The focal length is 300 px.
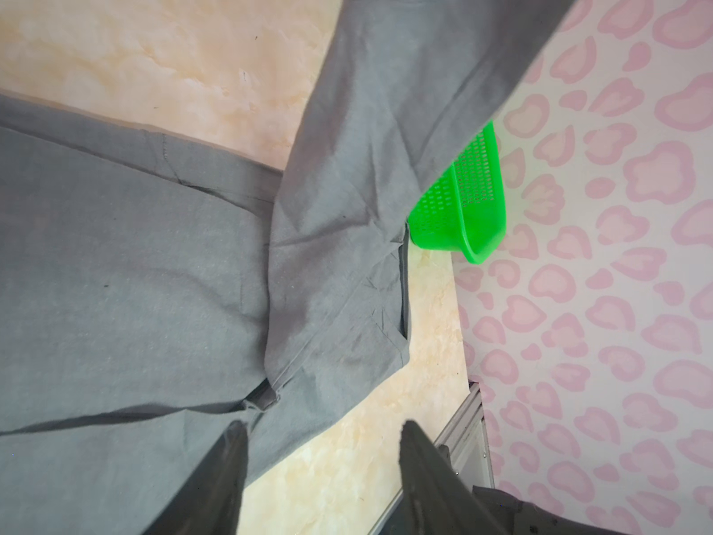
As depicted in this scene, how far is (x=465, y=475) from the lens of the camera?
23.65 inches

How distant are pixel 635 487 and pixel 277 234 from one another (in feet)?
2.494

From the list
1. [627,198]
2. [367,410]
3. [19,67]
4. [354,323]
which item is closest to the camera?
[19,67]

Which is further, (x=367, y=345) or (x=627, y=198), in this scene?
(x=627, y=198)

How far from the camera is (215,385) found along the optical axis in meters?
0.216

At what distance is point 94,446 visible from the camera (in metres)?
0.160

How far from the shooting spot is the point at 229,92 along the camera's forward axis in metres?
0.261

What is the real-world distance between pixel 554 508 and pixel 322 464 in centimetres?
61.8

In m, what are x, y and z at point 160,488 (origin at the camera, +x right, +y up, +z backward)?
(-0.134, -0.141, -0.189)

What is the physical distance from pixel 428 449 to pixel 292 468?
258 millimetres

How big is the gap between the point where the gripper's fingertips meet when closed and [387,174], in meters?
0.140

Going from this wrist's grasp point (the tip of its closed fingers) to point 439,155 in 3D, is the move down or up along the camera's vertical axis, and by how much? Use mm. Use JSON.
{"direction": "up", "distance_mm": 108}

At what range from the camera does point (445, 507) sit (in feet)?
0.210

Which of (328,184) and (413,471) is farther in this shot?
(328,184)

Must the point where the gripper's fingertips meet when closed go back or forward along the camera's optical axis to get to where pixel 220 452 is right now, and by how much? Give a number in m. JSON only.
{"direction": "back", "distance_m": 0.019}

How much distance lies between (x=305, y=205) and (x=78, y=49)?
0.175m

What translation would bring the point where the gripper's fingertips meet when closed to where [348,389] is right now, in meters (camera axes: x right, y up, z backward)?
(0.001, -0.070, -0.225)

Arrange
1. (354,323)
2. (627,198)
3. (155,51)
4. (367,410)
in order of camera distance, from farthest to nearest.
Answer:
(627,198) → (367,410) → (354,323) → (155,51)

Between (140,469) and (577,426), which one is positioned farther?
(577,426)

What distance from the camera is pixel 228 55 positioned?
26.4 centimetres

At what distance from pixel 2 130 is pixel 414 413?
0.515 meters

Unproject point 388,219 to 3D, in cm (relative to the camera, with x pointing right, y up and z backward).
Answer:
(1.9, 2.9, -19.8)

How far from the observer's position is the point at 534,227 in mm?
624

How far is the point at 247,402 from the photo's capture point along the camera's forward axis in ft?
0.769

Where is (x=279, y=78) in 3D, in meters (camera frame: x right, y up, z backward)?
(-0.084, 0.189, -0.312)

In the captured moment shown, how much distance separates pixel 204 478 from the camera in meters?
0.066

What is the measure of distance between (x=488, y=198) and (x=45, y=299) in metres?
0.663
